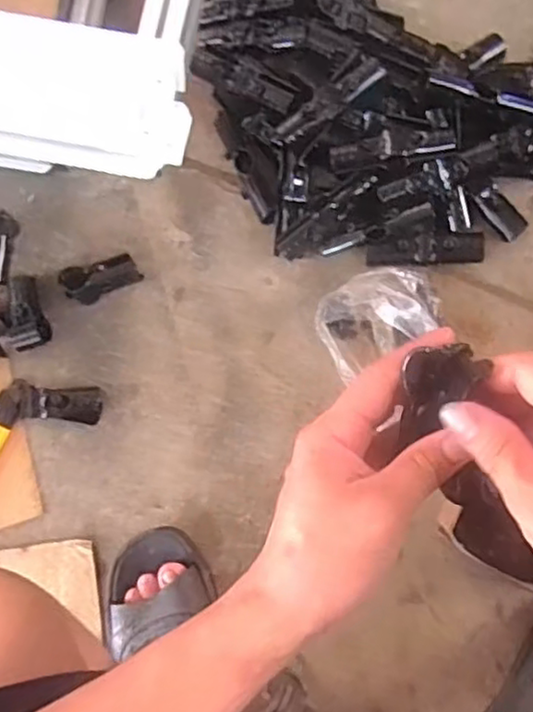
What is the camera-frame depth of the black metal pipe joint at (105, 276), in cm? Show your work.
Edge pixels: (64, 292), (133, 260)
Actual size across the line of sight ~ 8.4 cm
Apparent size = sqrt((133 - 64)**2 + (292 - 260)**2) = 76 px
Focal length ~ 670 px
Depth = focal length * actual size / apparent size = 670 * 8.4 / 76 = 74.1 cm
